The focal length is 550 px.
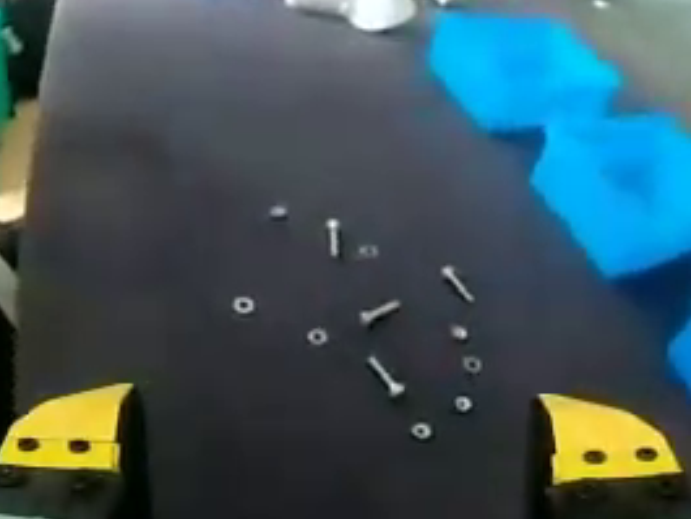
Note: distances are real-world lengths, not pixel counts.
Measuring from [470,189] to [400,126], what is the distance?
8.0 cm

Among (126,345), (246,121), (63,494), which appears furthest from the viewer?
(246,121)

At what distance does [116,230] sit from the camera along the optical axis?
29.3 centimetres

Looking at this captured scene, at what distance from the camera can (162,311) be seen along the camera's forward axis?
0.267 m

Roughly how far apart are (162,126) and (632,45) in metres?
0.627

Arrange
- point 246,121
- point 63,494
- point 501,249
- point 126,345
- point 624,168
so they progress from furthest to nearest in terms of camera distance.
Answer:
1. point 624,168
2. point 246,121
3. point 501,249
4. point 126,345
5. point 63,494

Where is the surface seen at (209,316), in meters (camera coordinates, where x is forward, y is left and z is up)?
(0.272, 0.067, -0.030)

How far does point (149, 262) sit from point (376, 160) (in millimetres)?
177

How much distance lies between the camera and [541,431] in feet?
0.338

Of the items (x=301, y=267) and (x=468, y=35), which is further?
(x=468, y=35)

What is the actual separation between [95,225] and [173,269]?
2.17 inches

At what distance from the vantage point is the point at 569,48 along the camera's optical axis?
0.504m

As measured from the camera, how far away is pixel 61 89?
1.188ft

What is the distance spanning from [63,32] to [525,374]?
1.483ft

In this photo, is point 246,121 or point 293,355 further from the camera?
point 246,121

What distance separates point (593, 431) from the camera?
0.304ft

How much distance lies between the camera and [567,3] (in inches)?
28.89

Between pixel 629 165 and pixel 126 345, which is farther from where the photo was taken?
pixel 629 165

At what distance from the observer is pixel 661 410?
0.281 m

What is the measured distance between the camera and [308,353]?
271 millimetres

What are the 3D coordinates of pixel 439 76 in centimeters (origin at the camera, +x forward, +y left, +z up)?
(48.6, -8.8, 16.7)

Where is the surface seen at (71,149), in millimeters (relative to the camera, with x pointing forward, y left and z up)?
(325, 179, 64)
